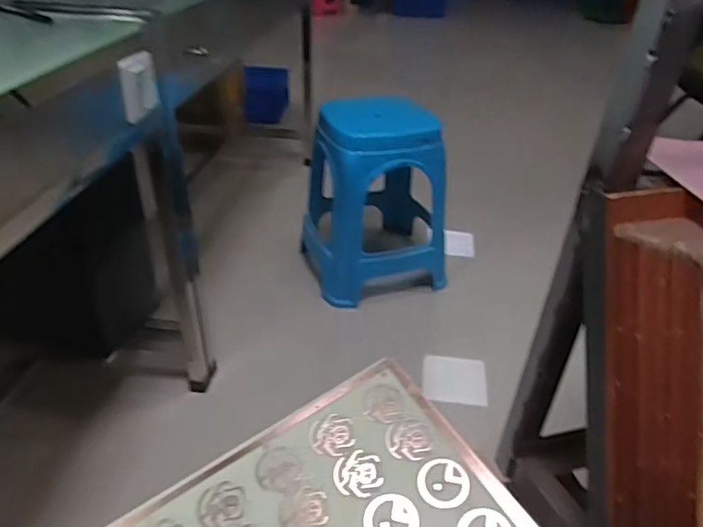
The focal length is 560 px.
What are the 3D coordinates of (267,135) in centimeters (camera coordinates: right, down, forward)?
(-35.6, -54.4, 240.4)

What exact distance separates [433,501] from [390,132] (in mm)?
1082

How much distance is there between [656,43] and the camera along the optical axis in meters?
0.488

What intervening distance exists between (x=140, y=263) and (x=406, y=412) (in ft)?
2.997

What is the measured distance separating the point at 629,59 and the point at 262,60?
223.9cm

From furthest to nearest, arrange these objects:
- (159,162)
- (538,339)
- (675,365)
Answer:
(159,162)
(538,339)
(675,365)

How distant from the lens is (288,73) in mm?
2624

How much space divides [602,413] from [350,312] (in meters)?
0.877

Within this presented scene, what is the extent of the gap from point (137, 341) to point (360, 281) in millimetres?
543

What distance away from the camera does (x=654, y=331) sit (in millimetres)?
541

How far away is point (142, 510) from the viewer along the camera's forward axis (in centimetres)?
35.2

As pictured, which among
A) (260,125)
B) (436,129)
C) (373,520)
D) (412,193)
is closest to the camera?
(373,520)

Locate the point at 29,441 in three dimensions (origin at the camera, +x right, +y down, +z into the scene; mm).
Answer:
(-599, 331, 1068)

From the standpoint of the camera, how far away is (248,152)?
7.830 feet

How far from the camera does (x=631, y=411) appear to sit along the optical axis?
581 millimetres

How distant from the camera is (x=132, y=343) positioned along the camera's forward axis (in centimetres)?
118.0

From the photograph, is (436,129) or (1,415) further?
(436,129)

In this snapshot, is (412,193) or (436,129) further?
(412,193)

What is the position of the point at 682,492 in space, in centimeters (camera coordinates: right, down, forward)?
(32.5, 22.5, 54.2)

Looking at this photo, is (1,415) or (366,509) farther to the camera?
(1,415)

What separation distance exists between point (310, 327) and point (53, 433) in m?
0.586

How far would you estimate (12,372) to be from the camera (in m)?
1.048

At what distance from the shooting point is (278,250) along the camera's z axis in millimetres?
1611
